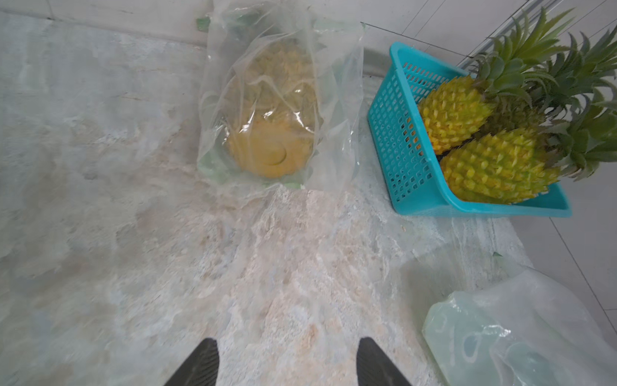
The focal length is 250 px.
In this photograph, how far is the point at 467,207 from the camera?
311mm

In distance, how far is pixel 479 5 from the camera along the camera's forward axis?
497 millimetres

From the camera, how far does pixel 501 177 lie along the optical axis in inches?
15.07

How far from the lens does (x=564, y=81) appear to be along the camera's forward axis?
1.293 feet

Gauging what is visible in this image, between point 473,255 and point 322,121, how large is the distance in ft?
1.29

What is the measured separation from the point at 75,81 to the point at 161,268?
20.5 cm

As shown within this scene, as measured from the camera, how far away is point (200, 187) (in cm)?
26.5

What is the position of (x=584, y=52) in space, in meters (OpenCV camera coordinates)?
(0.376, -0.180, 0.382)

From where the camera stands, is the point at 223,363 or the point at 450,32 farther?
the point at 450,32

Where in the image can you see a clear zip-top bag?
[337,140]

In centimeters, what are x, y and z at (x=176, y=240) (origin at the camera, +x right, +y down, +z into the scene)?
(-13.1, 4.4, 23.3)

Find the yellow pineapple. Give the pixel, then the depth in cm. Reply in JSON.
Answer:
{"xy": [275, 132], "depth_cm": 22.0}

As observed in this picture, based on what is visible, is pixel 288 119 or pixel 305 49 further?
pixel 305 49

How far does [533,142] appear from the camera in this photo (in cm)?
36.8

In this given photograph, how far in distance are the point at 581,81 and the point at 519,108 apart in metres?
0.07

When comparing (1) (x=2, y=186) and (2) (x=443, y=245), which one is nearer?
(1) (x=2, y=186)

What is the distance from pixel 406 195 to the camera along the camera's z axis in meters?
0.37

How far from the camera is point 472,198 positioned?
1.385ft

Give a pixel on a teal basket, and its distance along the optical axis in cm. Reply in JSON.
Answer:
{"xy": [398, 144], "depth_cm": 38.3}

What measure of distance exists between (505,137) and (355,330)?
1.113 feet
